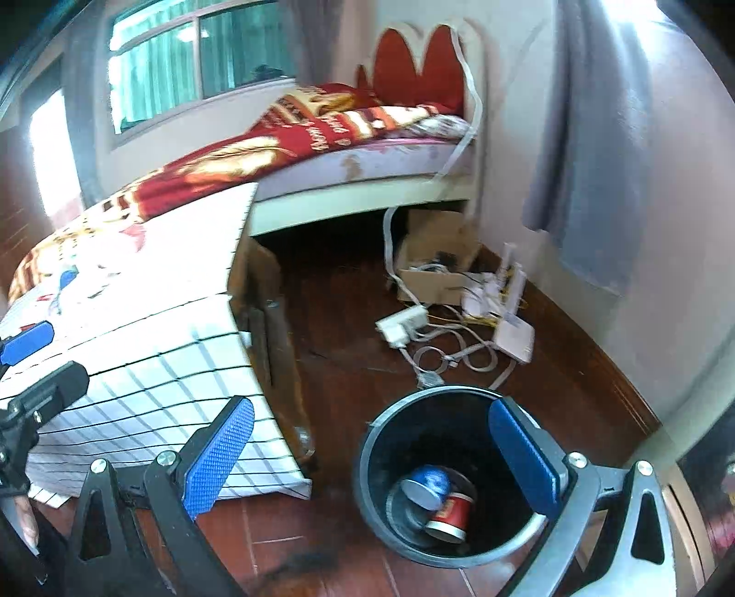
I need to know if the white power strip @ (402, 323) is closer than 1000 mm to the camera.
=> Yes.
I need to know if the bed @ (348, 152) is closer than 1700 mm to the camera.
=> Yes.
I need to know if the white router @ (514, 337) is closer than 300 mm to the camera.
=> No.
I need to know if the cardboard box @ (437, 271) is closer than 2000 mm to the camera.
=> Yes.
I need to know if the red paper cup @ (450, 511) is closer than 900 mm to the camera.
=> Yes.
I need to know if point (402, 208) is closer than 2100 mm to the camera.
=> Yes.
